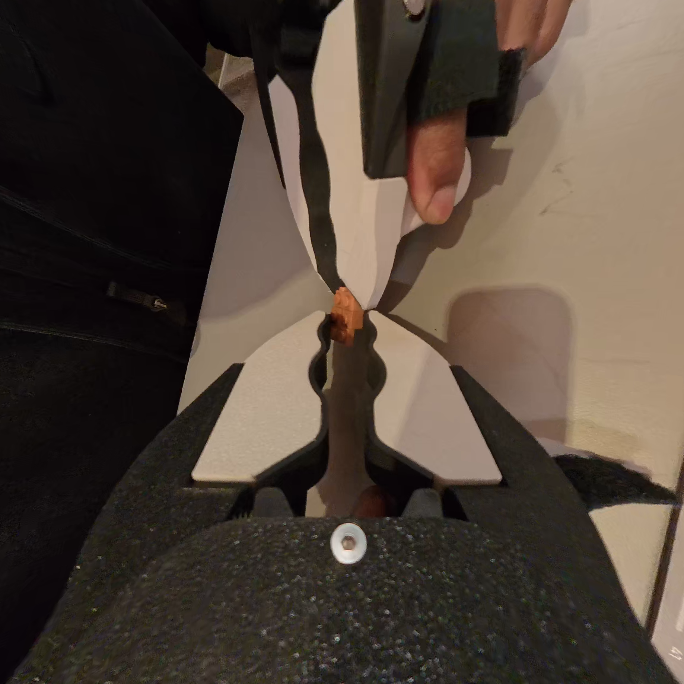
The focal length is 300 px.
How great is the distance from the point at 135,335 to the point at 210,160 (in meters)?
0.15

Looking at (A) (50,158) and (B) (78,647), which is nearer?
(B) (78,647)

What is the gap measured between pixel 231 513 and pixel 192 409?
31 millimetres

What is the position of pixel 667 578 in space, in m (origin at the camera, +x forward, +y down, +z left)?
(0.092, 0.073, -0.101)

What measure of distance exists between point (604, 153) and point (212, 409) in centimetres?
17.8

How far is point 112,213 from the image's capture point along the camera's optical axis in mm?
178

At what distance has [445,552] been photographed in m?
0.05

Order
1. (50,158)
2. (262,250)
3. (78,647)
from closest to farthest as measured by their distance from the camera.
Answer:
(78,647) < (50,158) < (262,250)

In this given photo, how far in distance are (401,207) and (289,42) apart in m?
0.07

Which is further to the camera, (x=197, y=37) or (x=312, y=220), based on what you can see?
(x=197, y=37)

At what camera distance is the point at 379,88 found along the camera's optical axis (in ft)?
0.24

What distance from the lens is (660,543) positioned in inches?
3.80

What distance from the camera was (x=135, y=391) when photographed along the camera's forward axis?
0.655ft

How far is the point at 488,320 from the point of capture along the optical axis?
0.13 metres

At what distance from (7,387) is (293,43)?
195mm

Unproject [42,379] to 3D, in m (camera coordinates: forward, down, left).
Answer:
(0.157, 0.020, 0.153)

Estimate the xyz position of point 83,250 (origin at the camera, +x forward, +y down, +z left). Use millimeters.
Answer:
(167, -50, 142)

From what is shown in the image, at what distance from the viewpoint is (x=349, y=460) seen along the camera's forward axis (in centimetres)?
15.5

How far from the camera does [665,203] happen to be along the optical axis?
4.30 inches

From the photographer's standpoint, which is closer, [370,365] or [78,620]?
[78,620]

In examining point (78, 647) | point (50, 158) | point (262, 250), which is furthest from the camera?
point (262, 250)

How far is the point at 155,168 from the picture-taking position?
198 millimetres

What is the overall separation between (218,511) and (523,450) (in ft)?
0.22
